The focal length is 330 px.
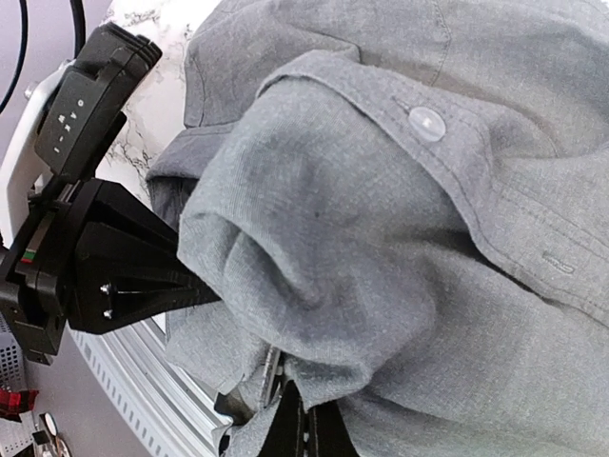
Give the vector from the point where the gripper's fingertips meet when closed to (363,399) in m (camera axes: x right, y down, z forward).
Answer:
(0.022, 0.008, 0.008)

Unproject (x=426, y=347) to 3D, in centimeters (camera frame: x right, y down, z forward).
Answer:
(4.5, 4.2, 10.3)

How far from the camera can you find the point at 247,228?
0.081 m

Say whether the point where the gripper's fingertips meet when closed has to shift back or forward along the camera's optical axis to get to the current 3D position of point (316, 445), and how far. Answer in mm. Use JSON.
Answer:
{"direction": "back", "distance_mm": 31}

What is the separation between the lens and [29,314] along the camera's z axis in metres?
0.098

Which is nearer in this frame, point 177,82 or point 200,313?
point 200,313

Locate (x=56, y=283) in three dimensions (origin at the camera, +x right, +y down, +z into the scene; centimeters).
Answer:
(-8.9, 2.1, 9.8)

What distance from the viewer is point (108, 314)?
0.142 meters

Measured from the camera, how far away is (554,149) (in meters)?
0.111

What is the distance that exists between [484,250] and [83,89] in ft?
0.459

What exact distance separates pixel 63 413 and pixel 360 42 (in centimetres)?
57.4

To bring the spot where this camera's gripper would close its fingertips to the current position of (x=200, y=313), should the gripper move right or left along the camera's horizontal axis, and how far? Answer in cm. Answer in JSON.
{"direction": "left", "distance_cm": 5.5}

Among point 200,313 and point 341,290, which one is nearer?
point 341,290

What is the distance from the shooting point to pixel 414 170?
0.096m

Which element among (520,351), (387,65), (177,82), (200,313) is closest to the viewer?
(520,351)

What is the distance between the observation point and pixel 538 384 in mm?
94

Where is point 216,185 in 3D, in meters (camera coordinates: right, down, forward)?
(-0.022, -0.011, 0.086)

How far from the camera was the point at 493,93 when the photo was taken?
0.124 m

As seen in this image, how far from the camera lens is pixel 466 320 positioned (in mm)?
103

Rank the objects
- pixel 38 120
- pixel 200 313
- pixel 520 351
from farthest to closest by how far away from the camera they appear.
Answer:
pixel 200 313, pixel 520 351, pixel 38 120

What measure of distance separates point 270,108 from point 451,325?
94 mm

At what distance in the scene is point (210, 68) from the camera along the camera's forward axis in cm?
17.6

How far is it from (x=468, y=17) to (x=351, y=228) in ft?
0.408

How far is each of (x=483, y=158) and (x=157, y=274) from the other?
141 millimetres

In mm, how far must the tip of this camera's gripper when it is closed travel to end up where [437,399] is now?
50

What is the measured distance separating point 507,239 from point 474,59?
3.37 inches

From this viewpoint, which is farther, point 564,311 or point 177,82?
point 177,82
